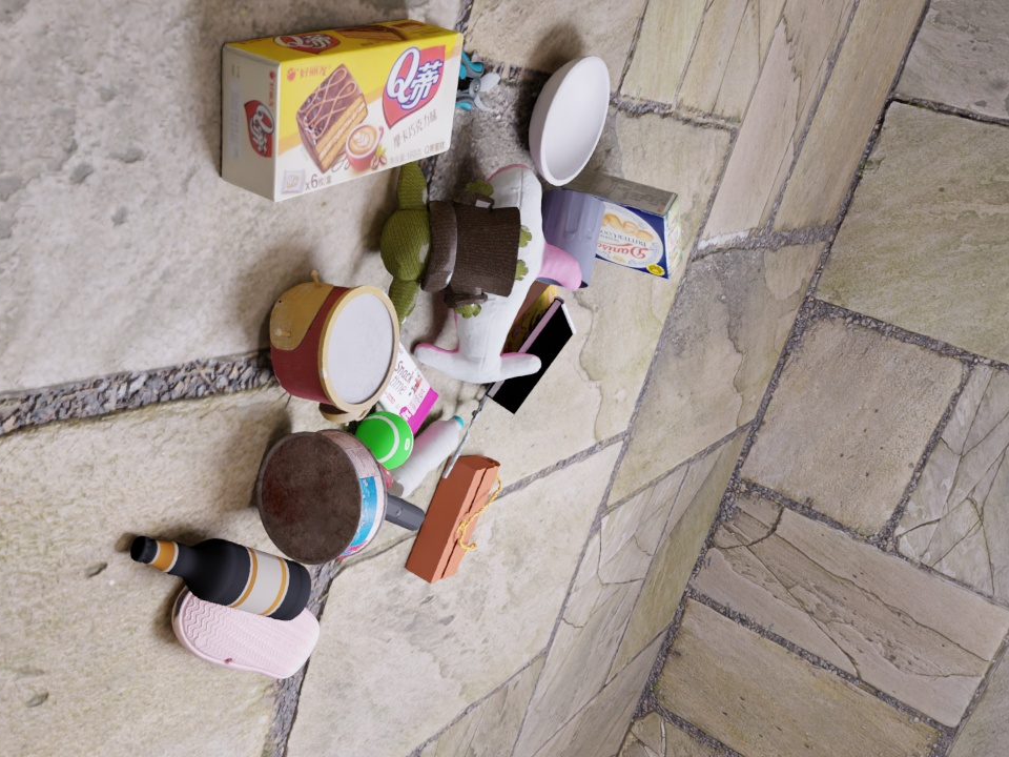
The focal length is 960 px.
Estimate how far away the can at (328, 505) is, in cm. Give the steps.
Opposite edges: (320, 431), (320, 564)
Real size: about 13.2 cm
Size in pixels = 564 - 431 = 133 px
Depth = focal length * real size / size in pixels = 960 * 13.2 / 133 = 95.3 cm
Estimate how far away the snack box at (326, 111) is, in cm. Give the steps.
Opposite edges: (221, 126), (456, 95)
Real size: about 19.7 cm
Size in pixels = sqrt((456 - 221)^2 + (126 - 95)^2) = 237 px
Depth = focal length * real size / size in pixels = 960 * 19.7 / 237 = 79.8 cm
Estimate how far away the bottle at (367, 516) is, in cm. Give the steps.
Opposite edges: (376, 462), (350, 555)
Real size: about 10.5 cm
Size in pixels = sqrt((376 - 350)^2 + (555 - 462)^2) = 97 px
Depth = focal length * real size / size in pixels = 960 * 10.5 / 97 = 103.9 cm
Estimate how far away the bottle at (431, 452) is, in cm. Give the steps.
Opposite edges: (462, 419), (389, 492)
Real size: about 12.9 cm
Size in pixels = sqrt((462 - 389)^2 + (492 - 419)^2) = 103 px
Depth = focal length * real size / size in pixels = 960 * 12.9 / 103 = 120.2 cm
